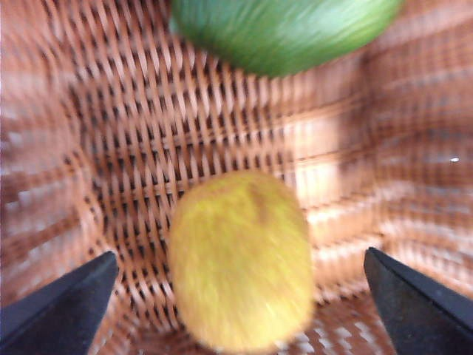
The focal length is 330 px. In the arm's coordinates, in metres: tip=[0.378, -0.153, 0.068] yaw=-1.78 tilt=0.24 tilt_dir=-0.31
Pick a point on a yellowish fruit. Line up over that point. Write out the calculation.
Yellowish fruit: pixel (240, 259)
Going straight down, the gripper lands at: (244, 258)
Error right in the image ~ -0.002 m
Error up in the image ~ 0.005 m
Image right, in the arm's axes = (cos(yaw), sin(yaw)) = (cos(-1.78), sin(-1.78)) = (-0.208, -0.978)
Image up, in the arm's axes = (-sin(yaw), cos(yaw)) = (0.978, -0.208)
Move = error right * image right + error up * image up = -0.002 * (-0.208, -0.978) + 0.005 * (0.978, -0.208) = (0.005, 0.001) m
New position = tip + move = (0.378, -0.153) + (0.005, 0.001) = (0.383, -0.152) m
Length of the move = sqrt(0.005**2 + 0.001**2) = 0.005 m
Lined up before the move (within 0.02 m)? 0.005 < 0.02, so yes
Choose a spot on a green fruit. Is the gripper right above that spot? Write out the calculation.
Green fruit: pixel (284, 30)
Going straight down, the gripper lands at: (244, 258)
Error right in the image ~ 0.013 m
Error up in the image ~ 0.078 m
Image right, in the arm's axes = (cos(yaw), sin(yaw)) = (cos(-1.78), sin(-1.78)) = (-0.208, -0.978)
Image up, in the arm's axes = (-sin(yaw), cos(yaw)) = (0.978, -0.208)
Move = error right * image right + error up * image up = 0.013 * (-0.208, -0.978) + 0.078 * (0.978, -0.208) = (0.074, -0.029) m
New position = tip + move = (0.378, -0.153) + (0.074, -0.029) = (0.452, -0.182) m
Length of the move = sqrt(0.074**2 + (-0.029)**2) = 0.079 m
Lined up (within 0.02 m)? 0.079 >= 0.02, so no
